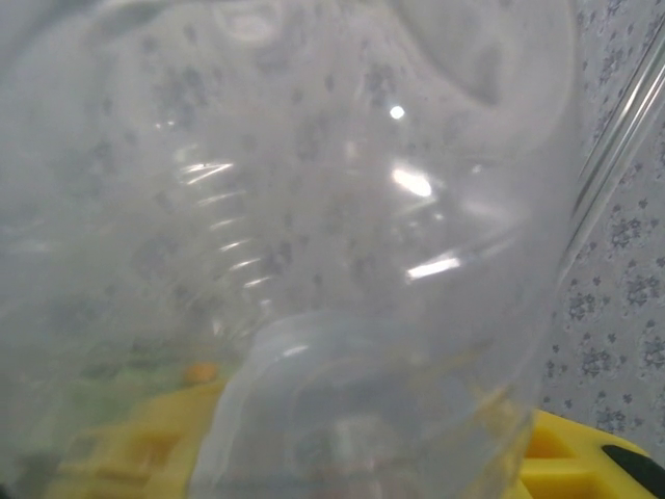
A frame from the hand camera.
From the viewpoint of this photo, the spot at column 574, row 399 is 642 millimetres away.
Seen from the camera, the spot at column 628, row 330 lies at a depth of 589 millimetres.
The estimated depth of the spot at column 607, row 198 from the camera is 613 millimetres.
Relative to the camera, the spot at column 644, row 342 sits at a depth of 572 millimetres.
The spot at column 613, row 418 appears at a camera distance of 596 millimetres.
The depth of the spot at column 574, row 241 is 656 millimetres.
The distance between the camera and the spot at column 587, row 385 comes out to 628 millimetres.
